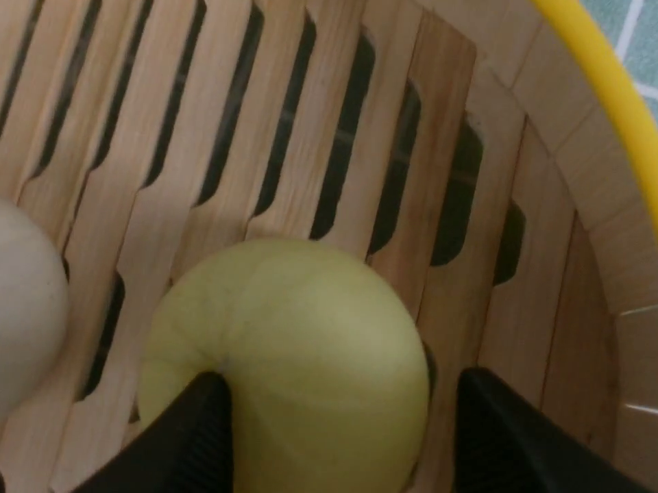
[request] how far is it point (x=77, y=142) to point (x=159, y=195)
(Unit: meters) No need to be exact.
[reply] I get 0.03 m.
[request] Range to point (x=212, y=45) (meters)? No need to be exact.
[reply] Close to 0.17 m.
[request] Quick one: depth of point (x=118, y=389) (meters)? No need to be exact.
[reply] Depth: 0.15 m.
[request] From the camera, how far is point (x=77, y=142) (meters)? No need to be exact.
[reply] I'd estimate 0.17 m.
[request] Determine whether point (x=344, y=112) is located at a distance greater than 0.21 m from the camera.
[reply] Nope.
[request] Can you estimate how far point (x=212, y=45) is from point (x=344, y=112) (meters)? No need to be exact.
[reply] That's roughly 0.04 m.
